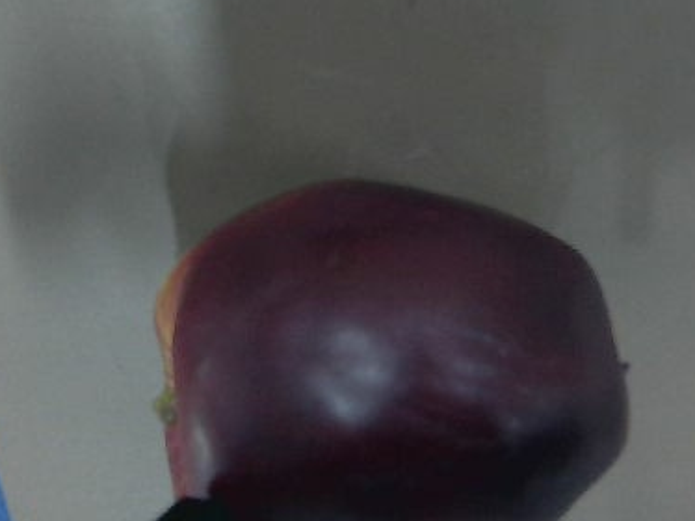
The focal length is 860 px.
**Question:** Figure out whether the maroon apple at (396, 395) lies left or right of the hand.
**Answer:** Easy: left.

